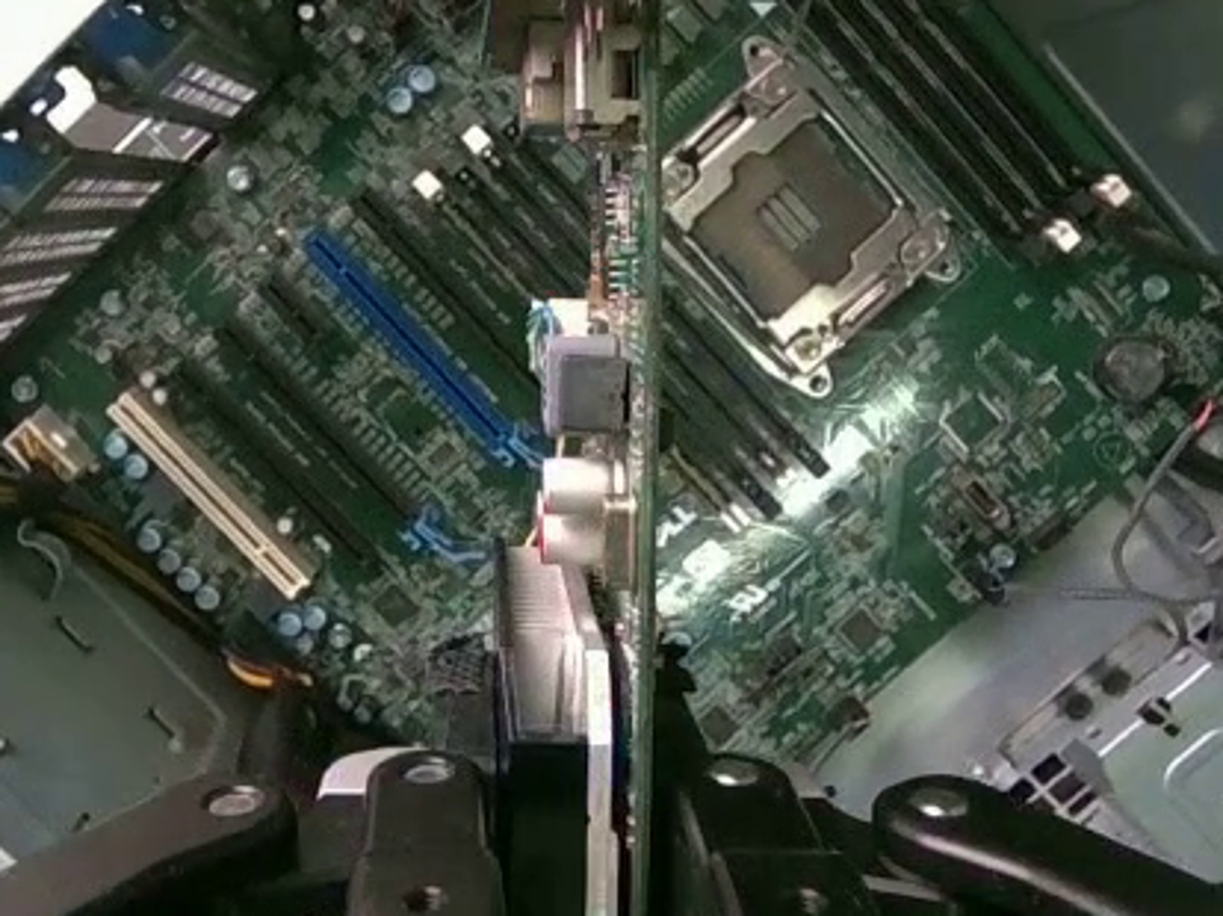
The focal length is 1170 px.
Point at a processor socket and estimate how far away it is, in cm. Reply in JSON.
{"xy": [802, 220], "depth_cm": 37.3}
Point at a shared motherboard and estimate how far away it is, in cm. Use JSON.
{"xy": [290, 373], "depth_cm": 38.2}
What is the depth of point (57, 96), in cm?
26.6
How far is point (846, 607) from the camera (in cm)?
39.1
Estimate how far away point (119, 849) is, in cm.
9.5
